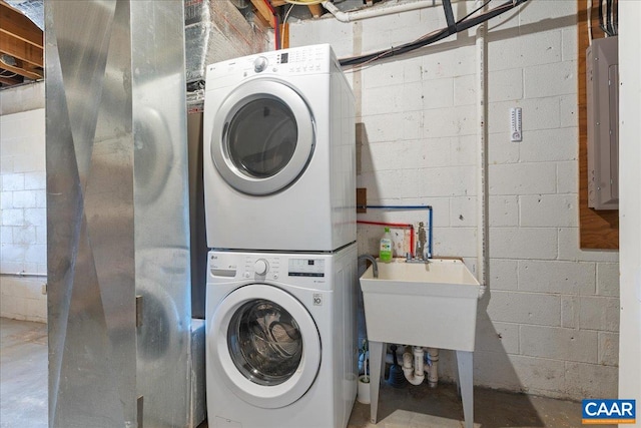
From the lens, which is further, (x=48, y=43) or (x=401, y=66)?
(x=401, y=66)

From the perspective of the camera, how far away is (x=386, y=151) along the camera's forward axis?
2039 millimetres

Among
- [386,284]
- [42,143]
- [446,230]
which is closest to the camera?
[386,284]

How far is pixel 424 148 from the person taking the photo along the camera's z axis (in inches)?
77.4

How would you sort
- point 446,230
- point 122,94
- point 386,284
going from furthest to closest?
1. point 446,230
2. point 386,284
3. point 122,94

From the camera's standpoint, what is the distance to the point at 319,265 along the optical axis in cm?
129

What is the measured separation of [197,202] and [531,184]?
2.00 m

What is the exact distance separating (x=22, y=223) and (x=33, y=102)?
132cm

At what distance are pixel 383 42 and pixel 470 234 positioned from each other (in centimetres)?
144

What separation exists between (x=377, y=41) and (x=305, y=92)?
1.11m

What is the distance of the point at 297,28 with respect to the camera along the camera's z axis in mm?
2225

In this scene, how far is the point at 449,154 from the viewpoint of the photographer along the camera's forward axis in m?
1.92

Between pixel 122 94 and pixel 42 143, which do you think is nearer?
pixel 122 94

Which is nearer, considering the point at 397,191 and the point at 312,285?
the point at 312,285

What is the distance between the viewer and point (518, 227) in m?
1.81

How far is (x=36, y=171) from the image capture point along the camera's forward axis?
311 centimetres

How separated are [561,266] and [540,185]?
19.6 inches

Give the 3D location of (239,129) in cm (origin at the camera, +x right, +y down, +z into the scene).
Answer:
(-40, -42, 146)

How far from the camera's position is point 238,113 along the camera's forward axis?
1.43 metres

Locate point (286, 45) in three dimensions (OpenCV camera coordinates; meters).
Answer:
(-0.26, -1.30, 2.24)

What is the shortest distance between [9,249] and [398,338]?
426 cm

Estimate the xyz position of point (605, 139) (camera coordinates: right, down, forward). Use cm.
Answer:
(157, -41, 161)

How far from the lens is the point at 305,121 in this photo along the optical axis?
1291 mm
